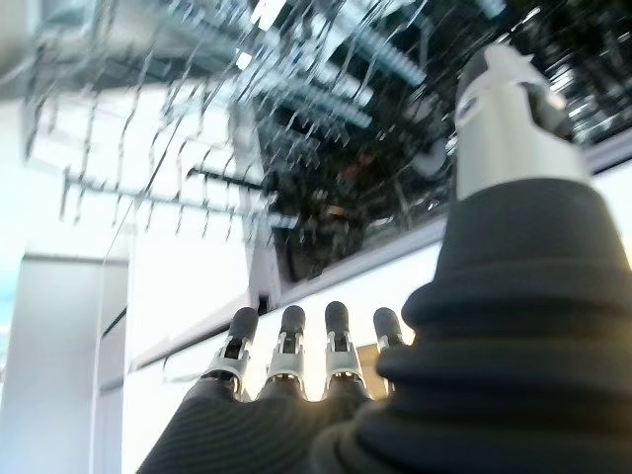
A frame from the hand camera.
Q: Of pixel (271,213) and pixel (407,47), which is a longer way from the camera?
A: pixel (271,213)
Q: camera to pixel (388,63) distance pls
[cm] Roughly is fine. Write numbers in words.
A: thirty-five centimetres
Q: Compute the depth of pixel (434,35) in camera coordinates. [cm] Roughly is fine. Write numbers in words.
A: thirty-three centimetres
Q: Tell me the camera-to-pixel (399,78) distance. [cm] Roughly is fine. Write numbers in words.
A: thirty-six centimetres
